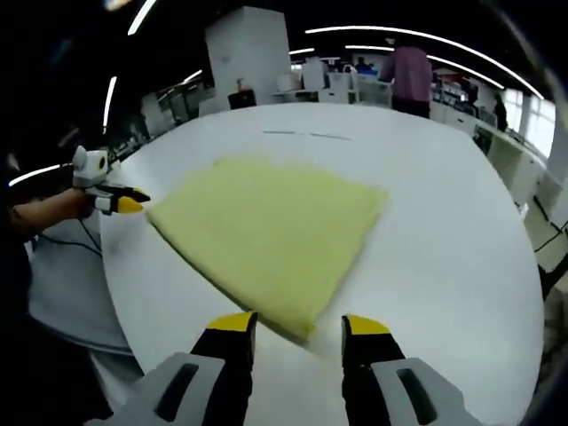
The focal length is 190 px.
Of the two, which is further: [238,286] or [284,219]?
[284,219]

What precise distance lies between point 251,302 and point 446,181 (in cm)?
38.1

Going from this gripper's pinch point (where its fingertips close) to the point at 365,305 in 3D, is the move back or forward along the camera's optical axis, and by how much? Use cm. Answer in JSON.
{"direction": "forward", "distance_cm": 2.1}

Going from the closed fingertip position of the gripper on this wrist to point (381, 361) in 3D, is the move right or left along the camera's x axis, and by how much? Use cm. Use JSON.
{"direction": "right", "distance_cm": 2.5}

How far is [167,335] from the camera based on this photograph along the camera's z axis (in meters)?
0.14

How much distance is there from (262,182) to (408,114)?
85.5cm

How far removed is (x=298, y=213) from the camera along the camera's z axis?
0.23 meters

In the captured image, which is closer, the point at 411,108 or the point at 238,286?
the point at 238,286

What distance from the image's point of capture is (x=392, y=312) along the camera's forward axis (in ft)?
0.45

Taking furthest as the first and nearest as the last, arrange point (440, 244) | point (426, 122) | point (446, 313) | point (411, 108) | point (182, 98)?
1. point (182, 98)
2. point (411, 108)
3. point (426, 122)
4. point (440, 244)
5. point (446, 313)

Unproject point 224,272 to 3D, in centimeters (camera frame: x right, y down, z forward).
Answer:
(-7.3, 4.6, 18.4)

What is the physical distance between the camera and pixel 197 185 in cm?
33.1

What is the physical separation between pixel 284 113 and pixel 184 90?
492.0cm

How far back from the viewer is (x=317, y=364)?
119 mm

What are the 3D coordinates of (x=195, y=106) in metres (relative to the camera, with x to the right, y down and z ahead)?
(-2.573, -3.191, 3.645)

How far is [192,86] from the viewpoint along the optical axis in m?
3.20

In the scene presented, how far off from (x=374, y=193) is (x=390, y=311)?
0.17m

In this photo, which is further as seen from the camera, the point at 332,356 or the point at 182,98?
the point at 182,98

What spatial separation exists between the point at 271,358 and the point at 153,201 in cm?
40.5

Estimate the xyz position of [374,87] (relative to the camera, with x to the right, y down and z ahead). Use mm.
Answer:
(968, -1701, 1648)

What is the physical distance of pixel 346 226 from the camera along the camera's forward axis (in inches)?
8.26

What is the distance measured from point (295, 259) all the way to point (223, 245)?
0.09 meters

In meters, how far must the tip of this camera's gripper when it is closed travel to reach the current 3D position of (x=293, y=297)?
0.03

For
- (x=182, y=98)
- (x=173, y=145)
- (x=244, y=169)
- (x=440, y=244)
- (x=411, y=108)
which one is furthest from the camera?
(x=182, y=98)

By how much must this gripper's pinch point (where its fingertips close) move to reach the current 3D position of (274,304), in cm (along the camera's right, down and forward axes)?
(-2.8, 1.0, 2.5)

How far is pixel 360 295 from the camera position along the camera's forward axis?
0.514 ft

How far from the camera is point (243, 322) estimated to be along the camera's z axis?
89mm
